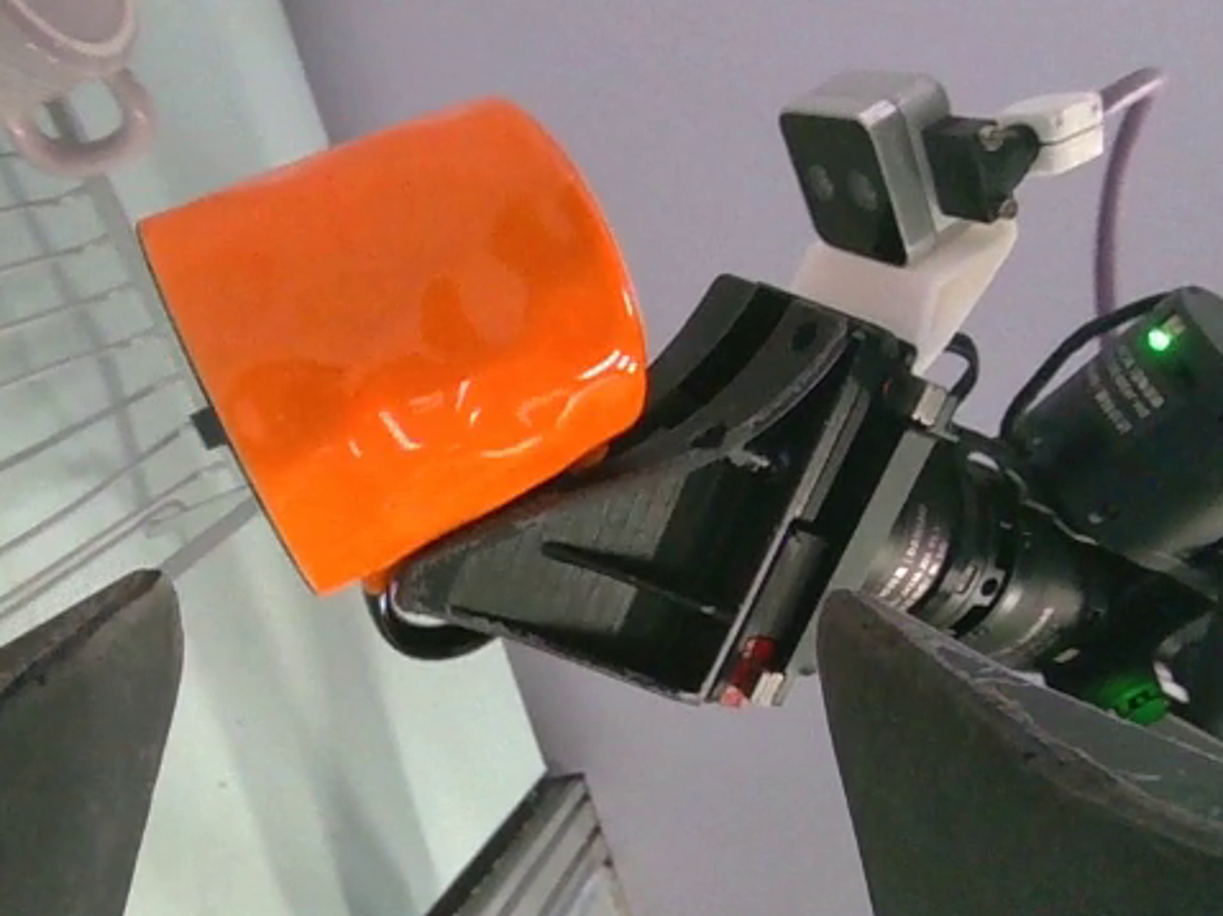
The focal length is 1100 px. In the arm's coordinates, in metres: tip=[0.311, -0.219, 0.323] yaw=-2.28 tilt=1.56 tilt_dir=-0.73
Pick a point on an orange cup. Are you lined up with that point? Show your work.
Orange cup: pixel (392, 280)
Where the gripper would land if lowered straight down: left of the image
Offset right in the image ≈ 0.000 m
Offset up in the image ≈ 0.080 m
Image right, in the arm's axes = (cos(yaw), sin(yaw)) = (cos(-2.28), sin(-2.28)) = (-0.651, -0.759)
Image up, in the arm's axes = (-sin(yaw), cos(yaw)) = (0.759, -0.651)
Move = offset right × image right + offset up × image up = 0.000 × (-0.651, -0.759) + 0.080 × (0.759, -0.651) = (0.061, -0.052) m
Goal = tip + move = (0.311, -0.219) + (0.061, -0.052) = (0.372, -0.271) m
Distance to move = √(0.061² + (-0.052)²) = 0.080 m
Lined up (within 0.02 m)? 0.080 ≥ 0.02, so no
